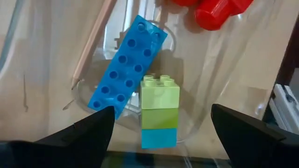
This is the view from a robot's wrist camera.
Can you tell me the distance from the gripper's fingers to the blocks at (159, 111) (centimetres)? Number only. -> 1.2
